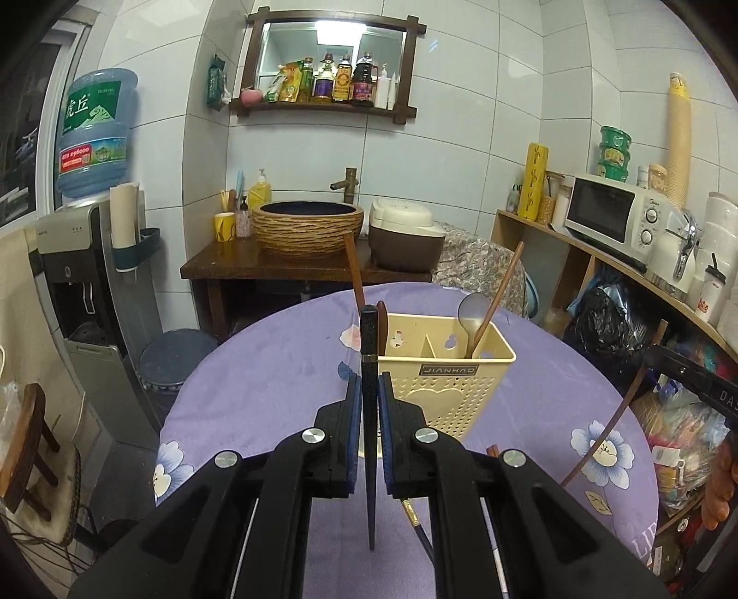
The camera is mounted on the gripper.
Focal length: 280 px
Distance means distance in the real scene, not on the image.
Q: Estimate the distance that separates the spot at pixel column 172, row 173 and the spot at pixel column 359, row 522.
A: It's about 95 centimetres.
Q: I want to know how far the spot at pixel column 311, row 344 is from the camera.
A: Looks like 46 centimetres.
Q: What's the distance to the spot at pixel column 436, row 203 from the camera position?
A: Approximately 120 centimetres.
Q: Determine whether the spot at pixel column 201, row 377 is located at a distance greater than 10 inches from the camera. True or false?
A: True.
